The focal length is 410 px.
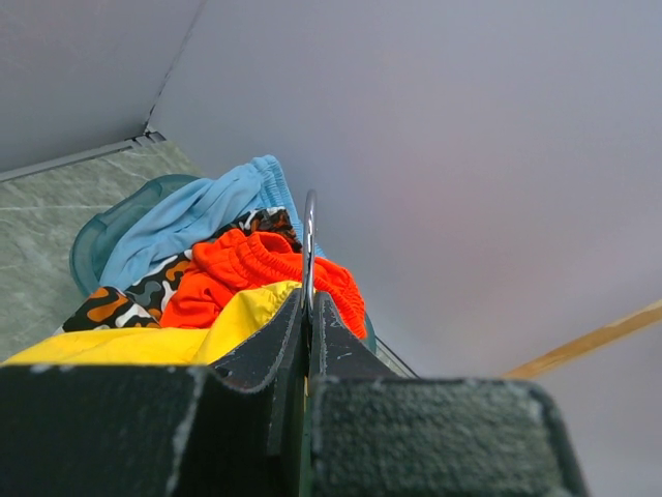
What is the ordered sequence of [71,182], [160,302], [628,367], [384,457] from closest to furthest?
[384,457]
[160,302]
[71,182]
[628,367]

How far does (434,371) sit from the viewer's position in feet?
2.298

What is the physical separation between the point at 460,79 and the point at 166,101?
0.460m

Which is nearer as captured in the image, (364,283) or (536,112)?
(536,112)

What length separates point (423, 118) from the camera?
52.4cm

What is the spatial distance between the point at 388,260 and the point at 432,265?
0.225 ft

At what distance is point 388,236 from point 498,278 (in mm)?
169

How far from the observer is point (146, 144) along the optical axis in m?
0.667

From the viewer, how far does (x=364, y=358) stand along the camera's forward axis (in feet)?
0.277

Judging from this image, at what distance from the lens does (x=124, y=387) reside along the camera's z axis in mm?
33

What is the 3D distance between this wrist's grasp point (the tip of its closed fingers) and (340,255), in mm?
516

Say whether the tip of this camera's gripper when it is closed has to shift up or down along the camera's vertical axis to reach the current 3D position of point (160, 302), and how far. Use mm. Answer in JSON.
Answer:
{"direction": "down", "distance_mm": 39}

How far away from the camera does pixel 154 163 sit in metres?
0.629

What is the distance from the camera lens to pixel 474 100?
0.493 metres

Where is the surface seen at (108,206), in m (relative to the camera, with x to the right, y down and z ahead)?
(-0.292, -0.059, 0.530)

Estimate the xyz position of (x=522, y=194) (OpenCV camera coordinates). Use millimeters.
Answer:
(250, -73, 520)

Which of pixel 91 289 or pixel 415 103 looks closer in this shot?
pixel 91 289

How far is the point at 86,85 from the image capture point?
0.506 meters

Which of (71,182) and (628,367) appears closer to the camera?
(71,182)

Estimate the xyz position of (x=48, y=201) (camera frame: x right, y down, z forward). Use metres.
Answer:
(-0.338, -0.060, 0.480)

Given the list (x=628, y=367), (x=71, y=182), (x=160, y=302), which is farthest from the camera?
(x=628, y=367)

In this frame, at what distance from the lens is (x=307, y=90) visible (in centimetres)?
56.4

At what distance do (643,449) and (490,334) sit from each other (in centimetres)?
28.8

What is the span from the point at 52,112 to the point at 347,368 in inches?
22.73

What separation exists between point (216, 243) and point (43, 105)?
0.264 m

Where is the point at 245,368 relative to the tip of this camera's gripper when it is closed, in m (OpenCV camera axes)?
(-0.010, 0.005, -0.072)

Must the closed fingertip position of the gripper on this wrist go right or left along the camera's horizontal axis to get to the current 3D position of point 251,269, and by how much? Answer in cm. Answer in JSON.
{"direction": "left", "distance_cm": 7.8}
